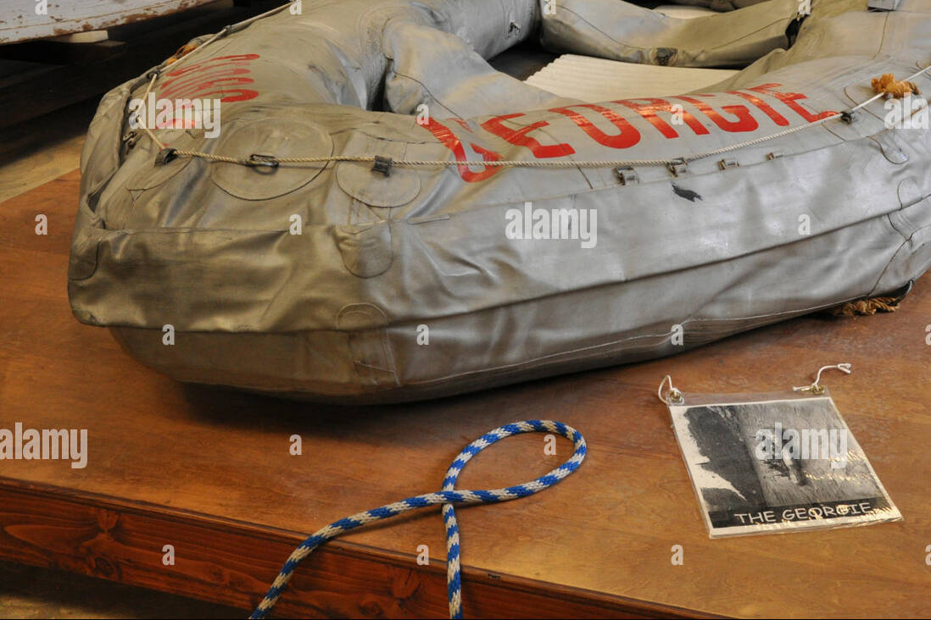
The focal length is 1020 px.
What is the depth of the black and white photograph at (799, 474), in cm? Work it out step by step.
Opposite edges: (668, 406), (900, 518)
Actual size ~ 33.4 cm
Size in pixels = sqrt((900 - 668)**2 + (518 - 406)**2) = 258 px
Distance from the camera = focal length * actual size / size in pixels = 1020 * 33.4 / 258 = 132.0 cm
